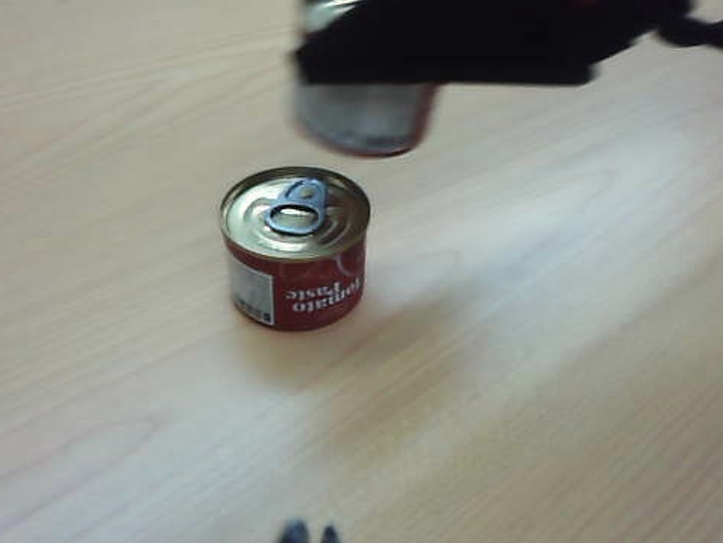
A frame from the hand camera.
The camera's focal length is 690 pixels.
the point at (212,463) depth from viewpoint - 216 mm
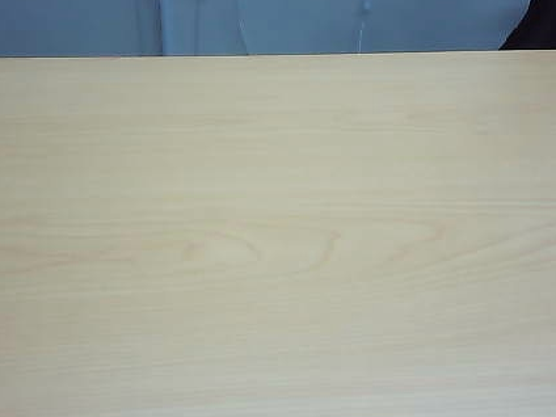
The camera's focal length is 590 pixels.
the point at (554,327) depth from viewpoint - 327 mm
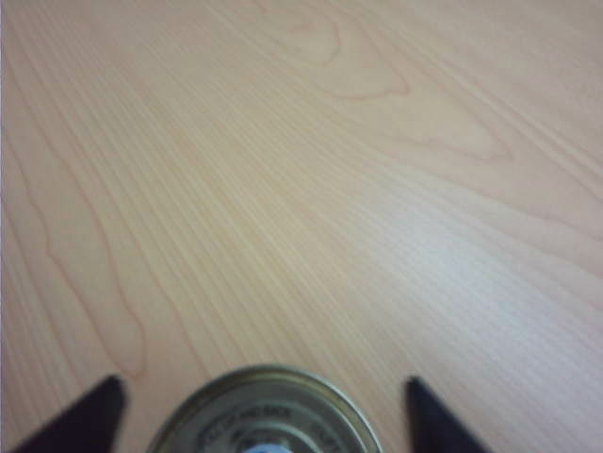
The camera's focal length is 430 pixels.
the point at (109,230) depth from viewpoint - 224 mm
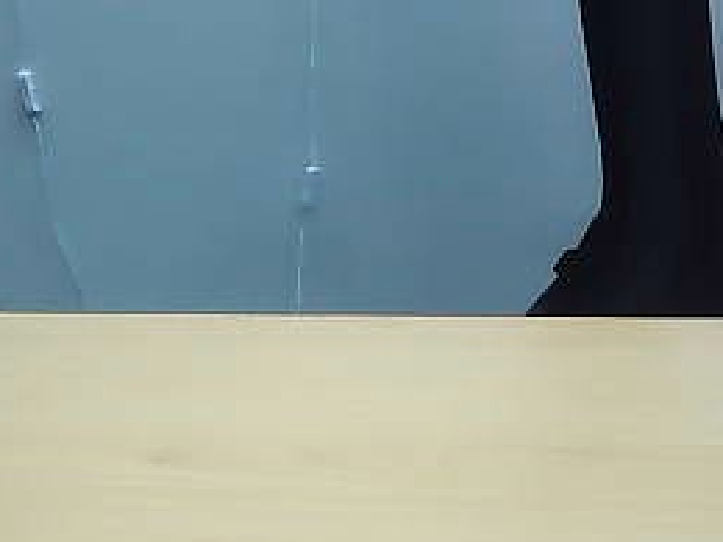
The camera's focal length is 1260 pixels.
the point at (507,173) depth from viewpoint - 1944 mm
